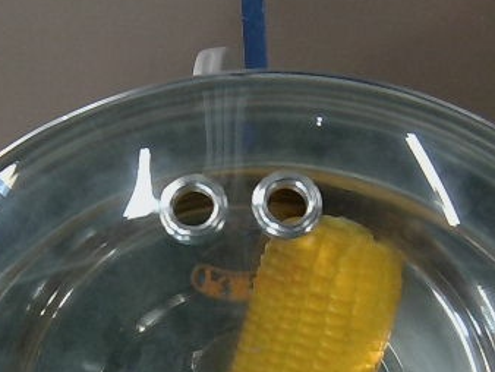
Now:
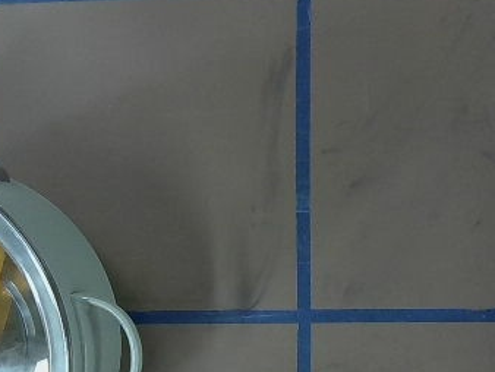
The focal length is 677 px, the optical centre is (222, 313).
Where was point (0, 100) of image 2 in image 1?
[292, 17]
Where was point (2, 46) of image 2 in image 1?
out of view
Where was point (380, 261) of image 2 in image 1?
out of view
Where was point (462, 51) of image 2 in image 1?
out of view
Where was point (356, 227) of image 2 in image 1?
out of view
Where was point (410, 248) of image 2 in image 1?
out of view
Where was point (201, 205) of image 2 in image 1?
out of view
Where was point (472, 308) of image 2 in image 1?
out of view
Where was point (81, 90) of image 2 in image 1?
out of view
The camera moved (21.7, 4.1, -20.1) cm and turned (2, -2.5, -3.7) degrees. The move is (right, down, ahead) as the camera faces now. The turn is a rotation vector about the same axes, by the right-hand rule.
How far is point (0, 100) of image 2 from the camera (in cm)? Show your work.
In image 1: (292, 17)
Lens distortion: small
Without the rotation = (292, 17) rotated by (-2, 2.5, 3.7) degrees = (339, 49)
Shift in x = 339 − 0 = 339 px
Pixels from centre = 339 − 222 = 117 px
Depth = (focal length × move right − pixels from centre × move ahead) / shift = (677 × 21.7 − 117 × (-20.1)) / 339 = (14690.9 − (-2351.7)) / 339 = 17042.6 / 339 = 50.3 cm
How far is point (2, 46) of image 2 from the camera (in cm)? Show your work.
In image 1: out of view, so can't triangulate
Estimated depth ≈ 50.0 cm
